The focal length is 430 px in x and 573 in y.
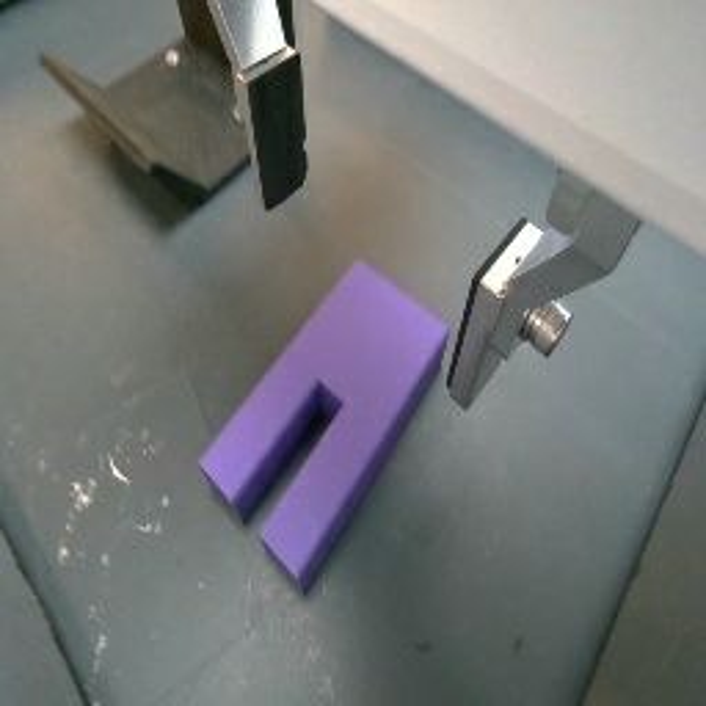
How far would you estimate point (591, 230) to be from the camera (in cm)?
8.1

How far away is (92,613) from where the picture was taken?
0.16 metres

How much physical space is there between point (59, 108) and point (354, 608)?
1.040 ft

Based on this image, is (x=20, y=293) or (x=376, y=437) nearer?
(x=376, y=437)

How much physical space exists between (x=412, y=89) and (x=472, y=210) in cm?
9.7

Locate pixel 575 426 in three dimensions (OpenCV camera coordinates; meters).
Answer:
(0.102, 0.024, 0.189)

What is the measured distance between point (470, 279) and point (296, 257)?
0.306 feet

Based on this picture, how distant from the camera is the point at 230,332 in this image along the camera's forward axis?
0.21 m

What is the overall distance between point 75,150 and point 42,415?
0.15m

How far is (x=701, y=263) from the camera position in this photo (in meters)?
0.23

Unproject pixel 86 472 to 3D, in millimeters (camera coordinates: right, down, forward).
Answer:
(-111, 39, 184)

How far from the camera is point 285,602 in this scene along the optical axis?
0.16 m

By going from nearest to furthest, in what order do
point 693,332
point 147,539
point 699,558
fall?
point 699,558 → point 147,539 → point 693,332

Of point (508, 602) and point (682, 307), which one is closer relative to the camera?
point (508, 602)

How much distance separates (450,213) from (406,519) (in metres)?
0.14

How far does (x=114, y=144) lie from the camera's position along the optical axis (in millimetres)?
280

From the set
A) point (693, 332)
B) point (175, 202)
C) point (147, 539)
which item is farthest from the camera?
point (175, 202)

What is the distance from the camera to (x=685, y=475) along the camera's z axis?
0.552 feet

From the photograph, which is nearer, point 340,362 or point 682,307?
point 340,362

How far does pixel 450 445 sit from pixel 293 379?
7.1cm

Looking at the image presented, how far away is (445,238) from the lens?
239 mm

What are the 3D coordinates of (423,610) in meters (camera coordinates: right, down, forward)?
(0.029, 0.072, 0.159)

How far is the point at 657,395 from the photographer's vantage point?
7.66 inches
